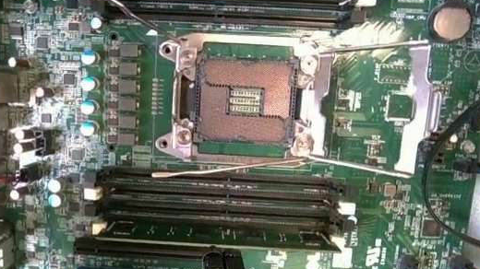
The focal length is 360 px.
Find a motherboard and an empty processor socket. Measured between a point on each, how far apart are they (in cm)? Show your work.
Motherboard: pixel (381, 111), depth: about 21.3 cm
Empty processor socket: pixel (245, 103), depth: about 21.4 cm
Offset across the image: about 8.1 cm
Depth offset = 21.4 - 21.3 = 0.1 cm
Distance = sqrt(offset across the image^2 + depth offset^2) = sqrt(8.1^2 + 0.1^2) = 8.1 cm
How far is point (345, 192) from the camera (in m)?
0.204
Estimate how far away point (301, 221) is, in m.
0.222
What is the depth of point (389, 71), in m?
0.209
